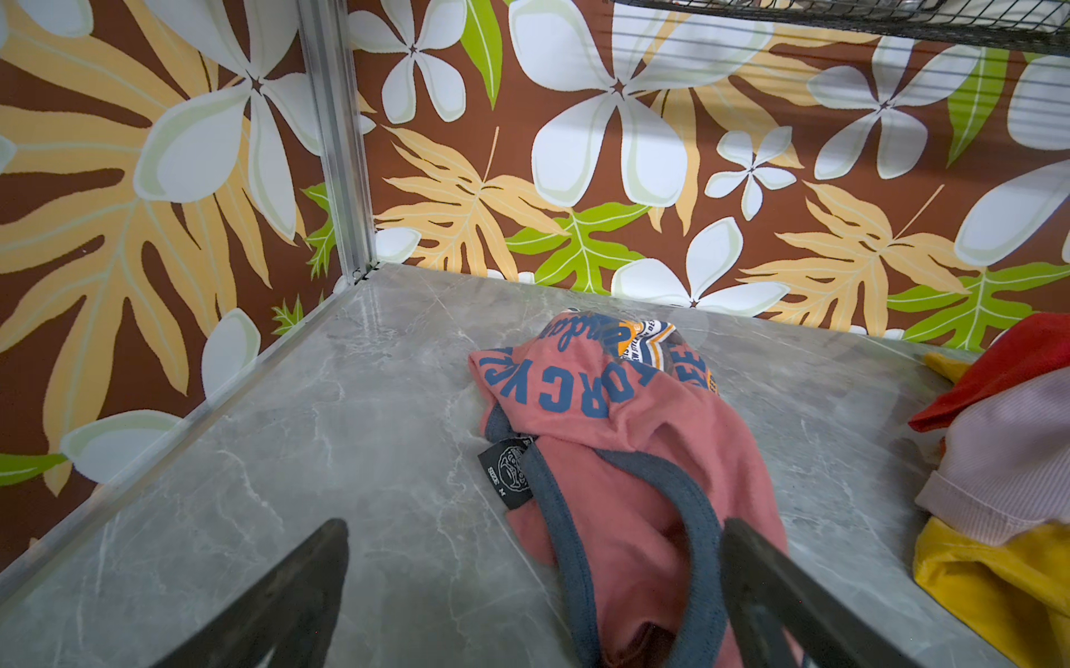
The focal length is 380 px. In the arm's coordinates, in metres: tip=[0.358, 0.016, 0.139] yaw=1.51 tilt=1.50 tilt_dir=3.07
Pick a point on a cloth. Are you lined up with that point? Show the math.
Cloth: pixel (596, 402)
Spot straight below the gripper: below the picture
Error right in the picture ≈ 0.048 m
Error up in the picture ≈ 0.123 m
Picture right, in the arm's axes = (cos(yaw), sin(yaw)) = (cos(1.51), sin(1.51)) = (0.061, 0.998)
Picture up, in the arm's axes = (-sin(yaw), cos(yaw)) = (-0.998, 0.061)
Move = error right × picture right + error up × picture up = 0.048 × (0.061, 0.998) + 0.123 × (-0.998, 0.061) = (-0.120, 0.055) m
Target = tip + move = (0.358, 0.016) + (-0.120, 0.055) = (0.238, 0.071) m
Length of the move = √((-0.120)² + 0.055²) = 0.132 m
Lined up (within 0.02 m)? 0.132 ≥ 0.02, so no
